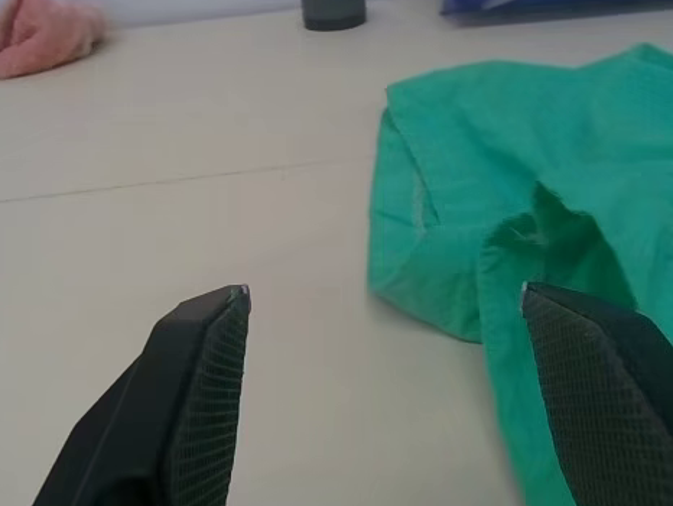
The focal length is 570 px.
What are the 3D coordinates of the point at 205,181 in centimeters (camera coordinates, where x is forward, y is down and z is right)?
(32.8, -4.1, -7.4)

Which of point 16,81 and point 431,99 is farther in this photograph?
point 16,81

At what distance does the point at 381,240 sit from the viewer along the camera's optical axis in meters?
0.250

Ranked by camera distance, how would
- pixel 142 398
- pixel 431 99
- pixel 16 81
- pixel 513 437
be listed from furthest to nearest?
pixel 16 81
pixel 431 99
pixel 513 437
pixel 142 398

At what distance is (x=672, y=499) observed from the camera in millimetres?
60

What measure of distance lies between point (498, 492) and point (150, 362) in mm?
115

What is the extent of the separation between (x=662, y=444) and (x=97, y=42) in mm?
658

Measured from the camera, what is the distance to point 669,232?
0.598 feet

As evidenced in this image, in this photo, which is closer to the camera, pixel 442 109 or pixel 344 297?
pixel 344 297

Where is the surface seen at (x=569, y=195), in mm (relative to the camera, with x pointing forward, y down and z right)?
(173, -17, 71)

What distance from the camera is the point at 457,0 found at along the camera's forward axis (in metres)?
0.505

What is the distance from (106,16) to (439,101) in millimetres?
460

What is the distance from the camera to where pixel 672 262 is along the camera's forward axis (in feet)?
0.592

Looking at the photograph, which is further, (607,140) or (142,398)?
(607,140)

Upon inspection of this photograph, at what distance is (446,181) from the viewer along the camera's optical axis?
0.279m

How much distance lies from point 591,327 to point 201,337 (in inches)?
2.08

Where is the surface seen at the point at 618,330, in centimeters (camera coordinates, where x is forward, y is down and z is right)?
(7.5, 1.0, 3.8)

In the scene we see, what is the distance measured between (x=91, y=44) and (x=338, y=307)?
0.493 m

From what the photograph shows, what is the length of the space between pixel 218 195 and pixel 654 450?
274mm

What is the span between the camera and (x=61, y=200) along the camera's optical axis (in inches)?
12.98

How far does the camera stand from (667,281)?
175 mm

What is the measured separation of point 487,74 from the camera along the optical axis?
35.3 centimetres

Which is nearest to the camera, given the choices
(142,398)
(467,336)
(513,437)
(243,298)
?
(142,398)
